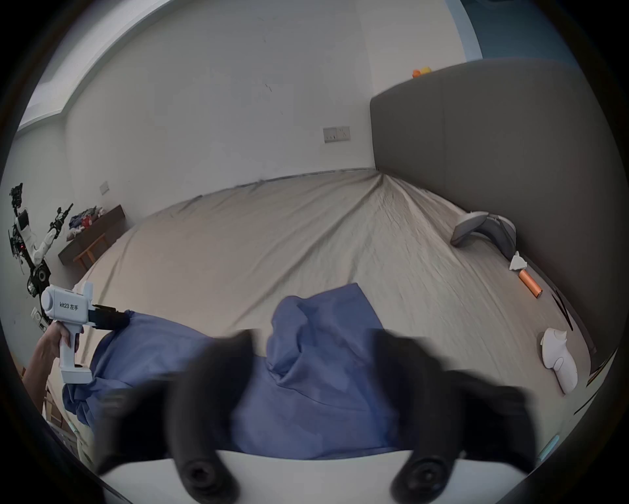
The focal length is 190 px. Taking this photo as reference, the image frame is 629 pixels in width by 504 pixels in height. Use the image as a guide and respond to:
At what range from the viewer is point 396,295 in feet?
0.91

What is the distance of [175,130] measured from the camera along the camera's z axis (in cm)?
88.3

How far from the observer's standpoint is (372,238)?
0.42 meters

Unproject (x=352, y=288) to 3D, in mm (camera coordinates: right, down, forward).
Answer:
(61, 59, 294)

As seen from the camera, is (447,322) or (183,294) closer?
(447,322)

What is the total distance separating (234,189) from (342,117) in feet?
2.83

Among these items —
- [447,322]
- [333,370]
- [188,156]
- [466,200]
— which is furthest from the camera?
[188,156]

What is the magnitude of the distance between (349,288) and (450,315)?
6.77 inches

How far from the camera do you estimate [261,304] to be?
0.30 meters

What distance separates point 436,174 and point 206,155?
1354 millimetres

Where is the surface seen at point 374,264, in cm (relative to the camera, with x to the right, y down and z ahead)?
(11.6, 2.4, 34.5)

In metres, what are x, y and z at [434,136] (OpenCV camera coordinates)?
(0.430, -0.412, 0.490)

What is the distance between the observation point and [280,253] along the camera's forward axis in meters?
0.42

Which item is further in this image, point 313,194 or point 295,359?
point 313,194

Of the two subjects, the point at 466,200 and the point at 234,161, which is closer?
the point at 466,200

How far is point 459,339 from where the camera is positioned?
187mm

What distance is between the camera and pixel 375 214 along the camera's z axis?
524 mm

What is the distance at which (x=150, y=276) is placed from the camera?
1.368ft

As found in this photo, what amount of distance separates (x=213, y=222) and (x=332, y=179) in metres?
0.63

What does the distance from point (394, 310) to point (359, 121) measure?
1.24m

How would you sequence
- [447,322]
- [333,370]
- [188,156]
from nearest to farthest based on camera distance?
[333,370]
[447,322]
[188,156]

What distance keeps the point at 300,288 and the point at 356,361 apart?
0.17m

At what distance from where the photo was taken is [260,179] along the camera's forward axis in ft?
3.91
